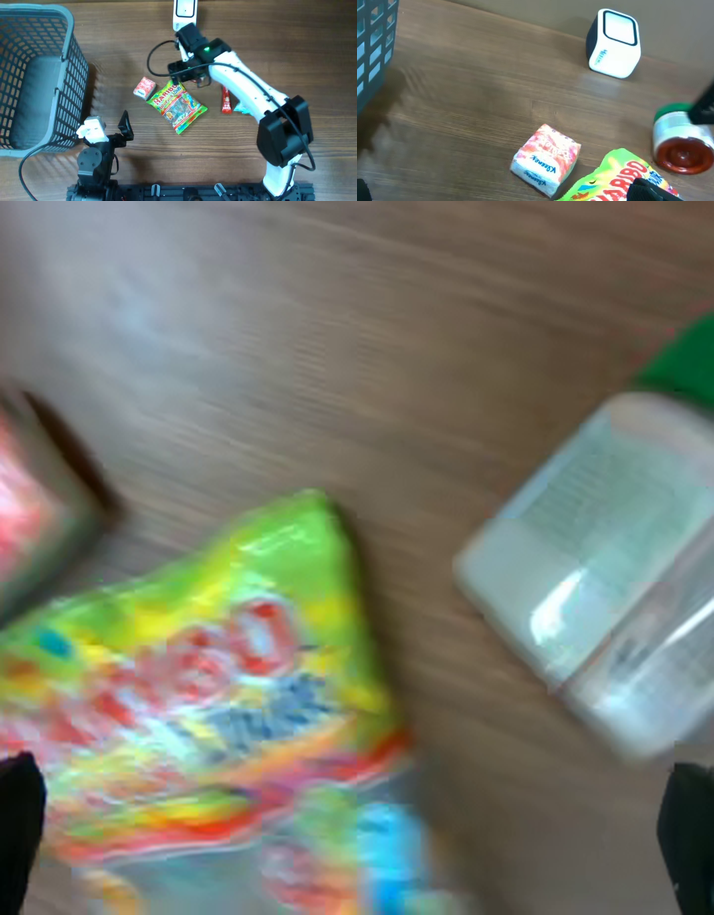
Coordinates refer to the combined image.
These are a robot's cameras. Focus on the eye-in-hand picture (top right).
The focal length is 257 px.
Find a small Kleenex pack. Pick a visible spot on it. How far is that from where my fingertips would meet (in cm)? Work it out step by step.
Where the fingertips would meet: at (500, 193), depth ≈ 9.5 cm
Small Kleenex pack: at (546, 159), depth ≈ 26.8 cm
Forward = object depth - fingertip depth = 26.8 - 9.5 = 17.3 cm
Right of the fingertips ≈ 4.7 cm
Down from the fingertips ≈ 2.6 cm
Total distance = sqrt(forward^2 + right^2 + down^2) = sqrt(17.3^2 + 4.7^2 + 2.6^2) = 18.1 cm
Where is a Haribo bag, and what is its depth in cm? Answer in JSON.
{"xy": [615, 191], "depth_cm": 25.9}
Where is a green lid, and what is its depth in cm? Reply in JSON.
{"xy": [672, 109], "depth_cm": 34.6}
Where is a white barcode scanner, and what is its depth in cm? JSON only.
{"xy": [613, 42], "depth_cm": 47.1}
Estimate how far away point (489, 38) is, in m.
0.498
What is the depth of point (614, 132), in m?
0.380
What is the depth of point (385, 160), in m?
0.253
